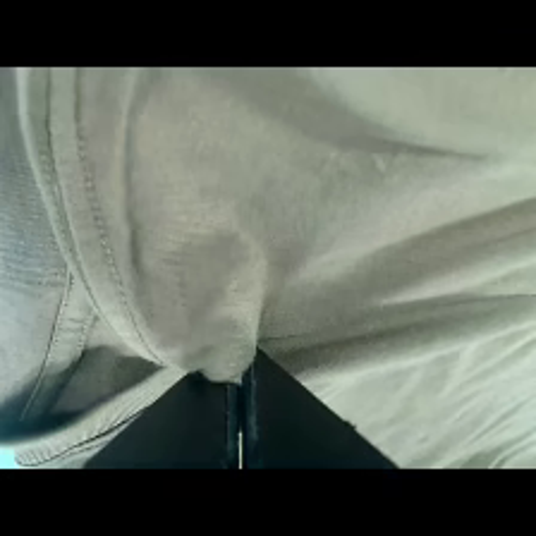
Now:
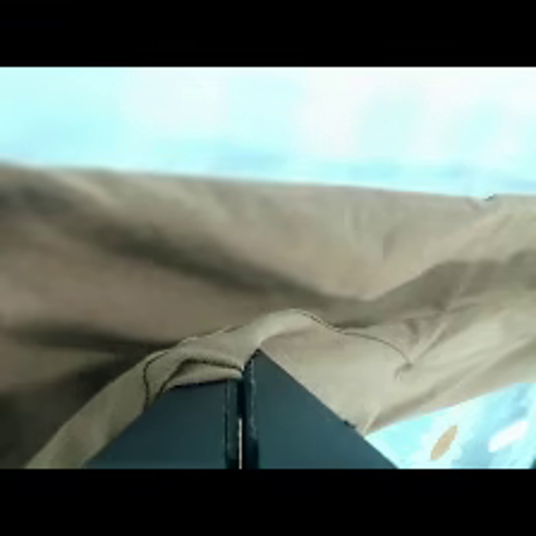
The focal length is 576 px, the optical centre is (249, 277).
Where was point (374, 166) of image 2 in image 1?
out of view
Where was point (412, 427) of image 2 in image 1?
out of view
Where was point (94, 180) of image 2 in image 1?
out of view
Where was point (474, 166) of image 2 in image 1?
out of view
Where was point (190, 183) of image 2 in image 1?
out of view
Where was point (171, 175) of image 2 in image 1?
out of view
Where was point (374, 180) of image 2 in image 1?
out of view
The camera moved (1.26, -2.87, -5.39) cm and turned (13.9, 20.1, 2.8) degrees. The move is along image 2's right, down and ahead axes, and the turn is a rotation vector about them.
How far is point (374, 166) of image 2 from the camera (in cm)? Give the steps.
Same point in image 1: out of view, so can't triangulate
Depth by eye ≈ 27.7 cm
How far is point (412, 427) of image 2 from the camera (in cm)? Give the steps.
Same point in image 1: out of view, so can't triangulate
Depth by eye ≈ 46.0 cm
